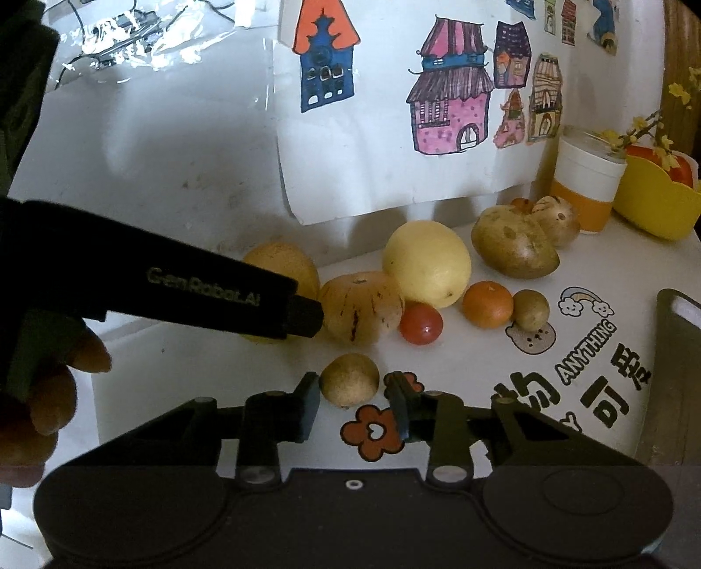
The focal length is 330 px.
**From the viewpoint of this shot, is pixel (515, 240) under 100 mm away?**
no

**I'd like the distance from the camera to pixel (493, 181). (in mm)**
approx. 267 mm

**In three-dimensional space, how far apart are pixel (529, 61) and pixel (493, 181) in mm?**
approx. 127 mm

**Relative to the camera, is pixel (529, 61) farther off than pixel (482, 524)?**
yes

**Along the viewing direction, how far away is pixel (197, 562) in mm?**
approx. 32 mm

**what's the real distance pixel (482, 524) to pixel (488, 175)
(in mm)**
approx. 282 mm

